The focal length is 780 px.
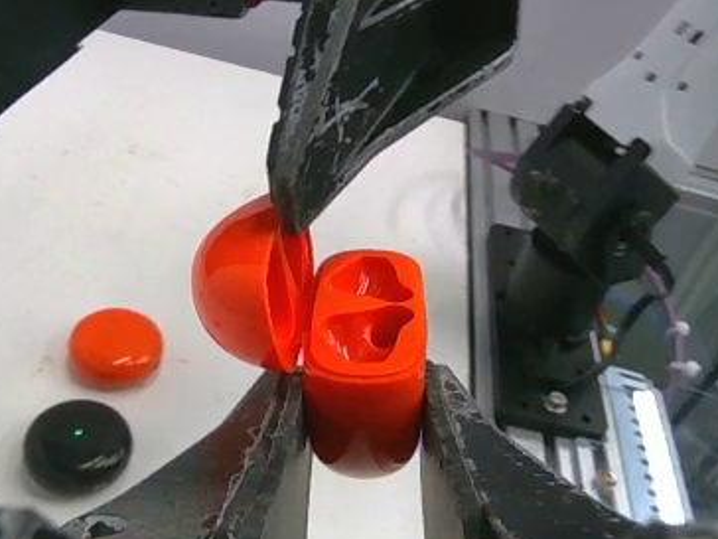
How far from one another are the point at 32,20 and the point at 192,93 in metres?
0.504

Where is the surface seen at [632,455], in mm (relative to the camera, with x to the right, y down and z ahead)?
(164, 111, 459)

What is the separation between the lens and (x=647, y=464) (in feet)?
1.498

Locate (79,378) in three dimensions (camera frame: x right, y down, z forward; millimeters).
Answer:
(-148, 58, 409)

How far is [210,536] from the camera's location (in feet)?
0.228

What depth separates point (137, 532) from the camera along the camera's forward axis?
0.071m

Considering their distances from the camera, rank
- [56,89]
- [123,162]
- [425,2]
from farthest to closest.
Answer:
[56,89], [123,162], [425,2]

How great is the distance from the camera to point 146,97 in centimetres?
64.4

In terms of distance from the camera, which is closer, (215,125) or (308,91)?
(308,91)

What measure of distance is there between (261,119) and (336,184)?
0.542 m

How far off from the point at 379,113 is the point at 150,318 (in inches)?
13.30

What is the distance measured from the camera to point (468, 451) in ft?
0.322

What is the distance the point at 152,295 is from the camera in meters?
0.468

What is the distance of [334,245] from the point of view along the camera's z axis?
21.56 inches

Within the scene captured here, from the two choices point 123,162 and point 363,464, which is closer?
point 363,464

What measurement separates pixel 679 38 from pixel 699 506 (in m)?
0.264

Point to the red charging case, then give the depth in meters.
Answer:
(365, 352), 0.129 meters

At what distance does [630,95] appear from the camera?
0.429 meters
